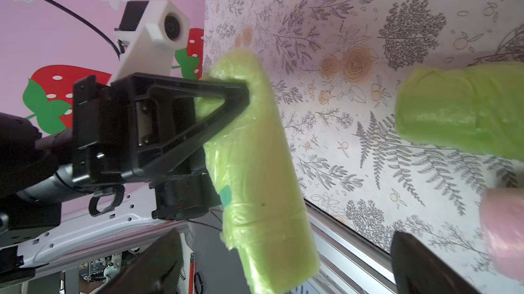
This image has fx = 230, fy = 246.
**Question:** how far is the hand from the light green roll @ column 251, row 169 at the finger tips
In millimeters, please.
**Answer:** around 49 mm

